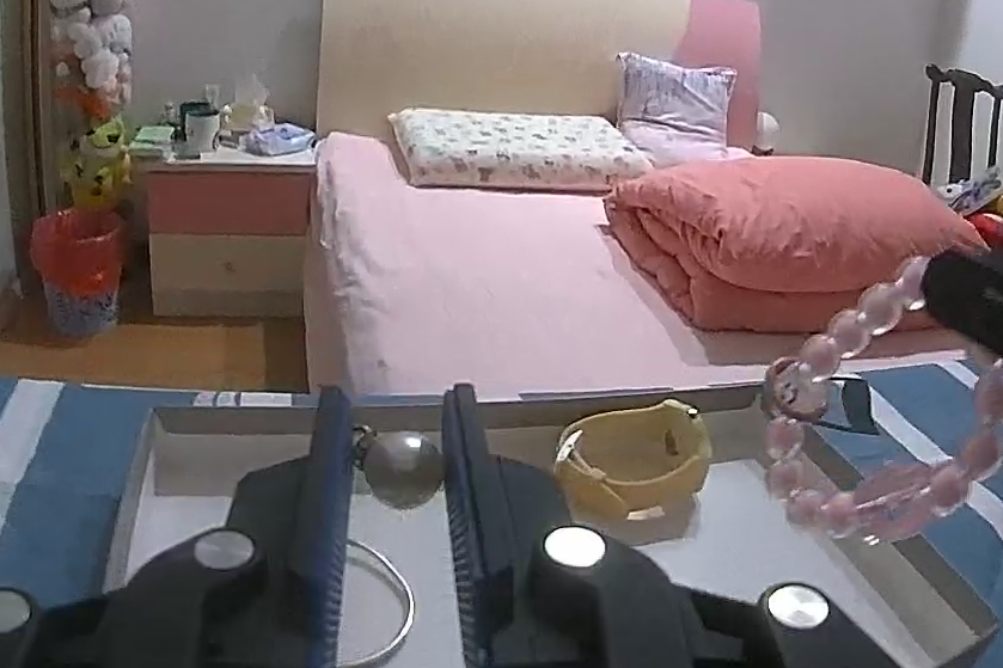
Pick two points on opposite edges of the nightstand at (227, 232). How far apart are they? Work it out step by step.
Physical size ≈ 46.4 cm
Edges: (227, 148), (227, 316)
Size in the image = 316 − 148 = 168 px
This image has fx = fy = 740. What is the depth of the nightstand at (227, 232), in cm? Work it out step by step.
Depth = focal length × physical size / size in the image = 740 × 46.4 / 168 = 204.4 cm
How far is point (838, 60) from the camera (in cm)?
239.4
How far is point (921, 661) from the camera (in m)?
0.206
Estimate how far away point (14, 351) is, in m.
1.709
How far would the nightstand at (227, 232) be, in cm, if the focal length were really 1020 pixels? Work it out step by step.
Depth = focal length × physical size / size in the image = 1020 × 46.4 / 168 = 281.7 cm
